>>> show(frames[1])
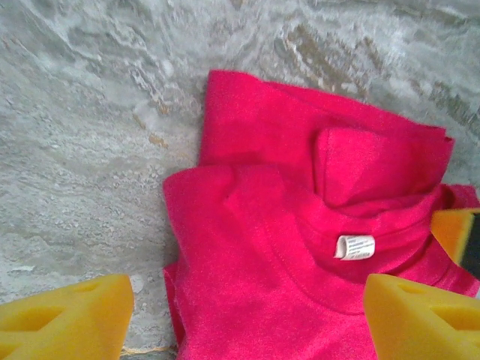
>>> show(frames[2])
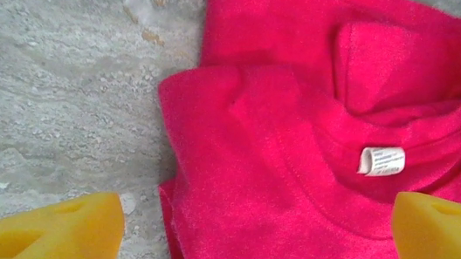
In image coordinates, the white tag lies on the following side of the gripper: right.
